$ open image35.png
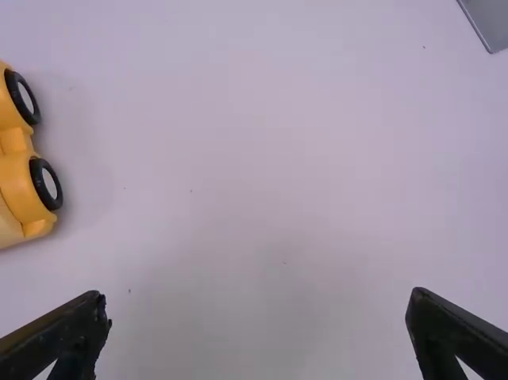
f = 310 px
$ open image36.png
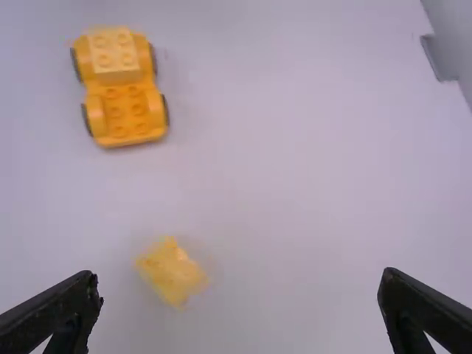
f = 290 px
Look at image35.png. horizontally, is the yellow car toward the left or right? Left.
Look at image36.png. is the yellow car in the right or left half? Left.
